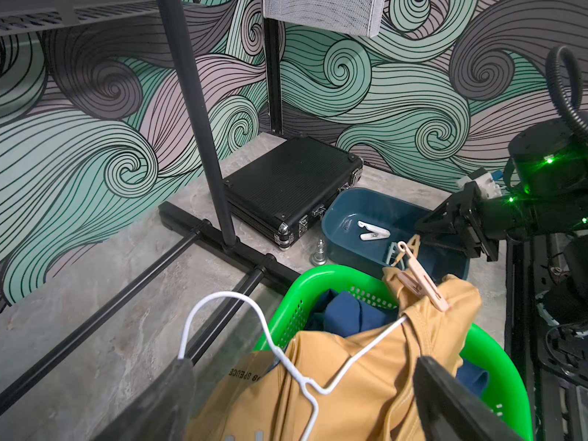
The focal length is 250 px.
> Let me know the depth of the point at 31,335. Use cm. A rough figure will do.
around 39 cm
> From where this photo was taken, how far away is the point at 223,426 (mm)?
around 176 mm
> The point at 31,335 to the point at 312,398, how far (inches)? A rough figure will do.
around 18 in
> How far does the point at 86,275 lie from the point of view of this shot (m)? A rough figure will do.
around 0.46 m
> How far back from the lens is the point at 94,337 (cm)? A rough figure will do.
around 38 cm
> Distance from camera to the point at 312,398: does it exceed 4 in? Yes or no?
yes
